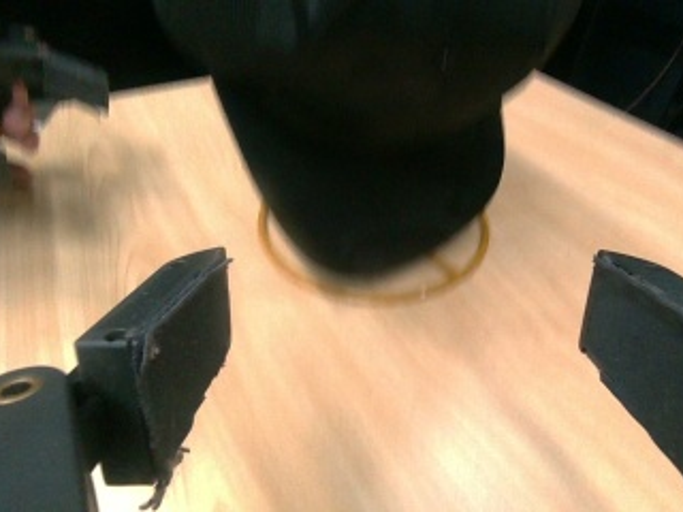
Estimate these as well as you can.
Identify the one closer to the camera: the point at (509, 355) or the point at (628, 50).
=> the point at (509, 355)
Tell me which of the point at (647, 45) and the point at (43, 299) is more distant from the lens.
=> the point at (647, 45)
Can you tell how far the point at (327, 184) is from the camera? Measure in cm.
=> about 23.6 cm
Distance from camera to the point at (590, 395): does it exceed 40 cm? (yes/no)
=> no
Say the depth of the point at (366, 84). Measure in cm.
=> about 18.1 cm
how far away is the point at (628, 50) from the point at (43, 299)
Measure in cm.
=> about 160.1 cm
